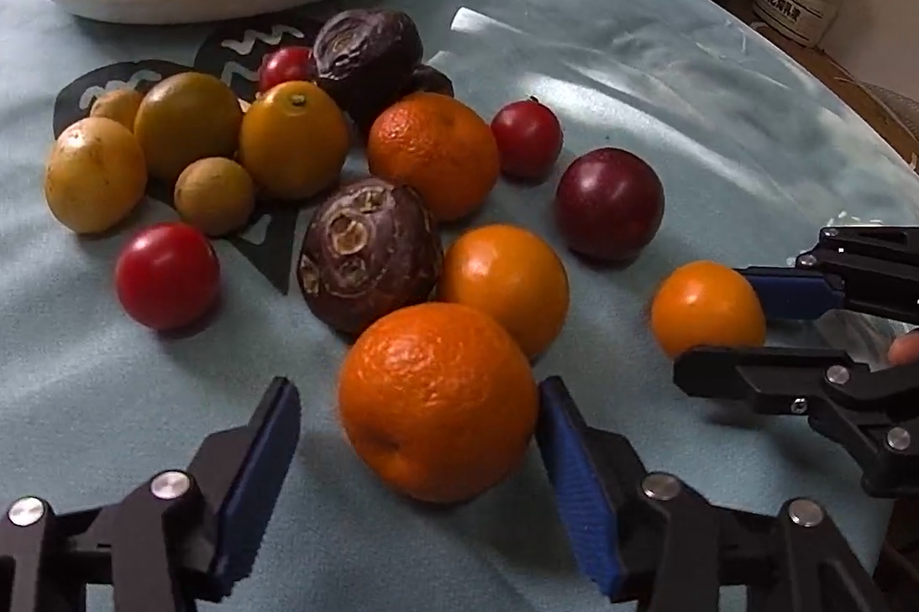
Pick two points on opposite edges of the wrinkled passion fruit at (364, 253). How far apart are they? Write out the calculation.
Physical size ≈ 4.0 cm
Endpoints: (300, 287), (430, 219)
Size in pixels = sqrt((430 - 300)^2 + (287 - 219)^2) = 147 px
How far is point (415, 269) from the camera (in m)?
0.13
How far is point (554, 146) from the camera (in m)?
0.19
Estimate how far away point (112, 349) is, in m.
0.13
